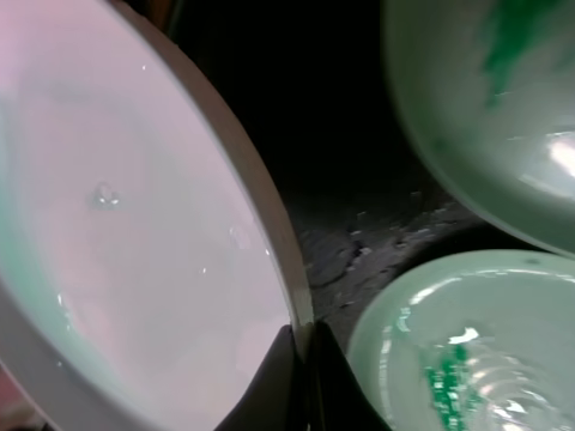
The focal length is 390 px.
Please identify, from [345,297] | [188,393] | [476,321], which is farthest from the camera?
[345,297]

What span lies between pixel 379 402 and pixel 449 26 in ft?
0.71

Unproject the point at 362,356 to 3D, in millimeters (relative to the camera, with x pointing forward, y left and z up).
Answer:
(241, -47, -88)

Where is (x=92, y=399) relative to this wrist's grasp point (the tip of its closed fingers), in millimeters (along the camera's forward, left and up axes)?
(78, 89, -47)

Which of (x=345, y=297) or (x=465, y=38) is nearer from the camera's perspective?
(x=465, y=38)

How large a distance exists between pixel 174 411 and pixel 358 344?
4.74 inches

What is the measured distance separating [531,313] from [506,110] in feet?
0.31

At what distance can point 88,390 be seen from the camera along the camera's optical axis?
0.17 m

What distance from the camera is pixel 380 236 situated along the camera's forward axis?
0.22m

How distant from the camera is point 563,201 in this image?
0.16 m

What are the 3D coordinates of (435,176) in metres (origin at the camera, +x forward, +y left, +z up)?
(0.187, -0.072, 0.019)

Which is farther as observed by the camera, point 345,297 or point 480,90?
point 345,297

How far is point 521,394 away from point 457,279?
6.8cm

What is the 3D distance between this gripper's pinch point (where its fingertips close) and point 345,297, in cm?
14.9

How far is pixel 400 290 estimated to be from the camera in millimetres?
209

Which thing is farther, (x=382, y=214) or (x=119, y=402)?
(x=382, y=214)

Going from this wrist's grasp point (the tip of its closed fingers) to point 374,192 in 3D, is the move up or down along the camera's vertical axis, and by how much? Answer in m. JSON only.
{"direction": "up", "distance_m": 0.047}

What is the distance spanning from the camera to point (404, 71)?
6.79 inches

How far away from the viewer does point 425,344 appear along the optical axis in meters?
0.22

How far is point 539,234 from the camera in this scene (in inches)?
6.41

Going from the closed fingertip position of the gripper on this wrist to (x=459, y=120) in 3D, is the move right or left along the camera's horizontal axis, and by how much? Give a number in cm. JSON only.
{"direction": "right", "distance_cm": 7.3}

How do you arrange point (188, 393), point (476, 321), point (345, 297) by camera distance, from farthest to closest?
point (345, 297)
point (476, 321)
point (188, 393)

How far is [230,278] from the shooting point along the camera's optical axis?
12.3 cm

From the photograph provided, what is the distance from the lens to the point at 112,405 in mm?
172

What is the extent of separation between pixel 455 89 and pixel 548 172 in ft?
0.17

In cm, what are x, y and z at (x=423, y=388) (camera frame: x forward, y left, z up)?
(22.5, -8.0, -10.2)

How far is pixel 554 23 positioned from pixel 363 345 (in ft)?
0.62
